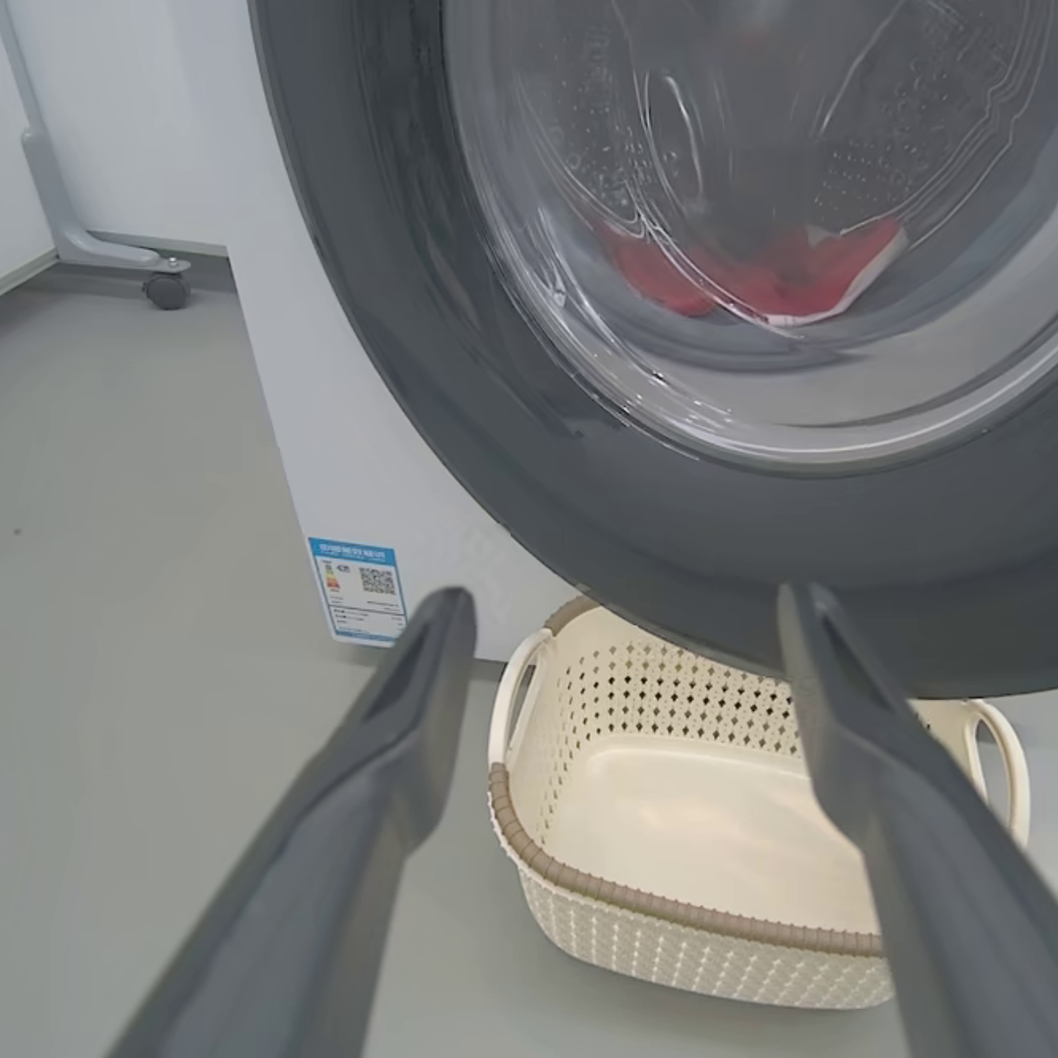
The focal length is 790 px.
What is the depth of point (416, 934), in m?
0.45
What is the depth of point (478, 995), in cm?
42.9
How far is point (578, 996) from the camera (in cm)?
43.2
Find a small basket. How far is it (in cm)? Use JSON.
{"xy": [694, 877], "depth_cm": 48.0}
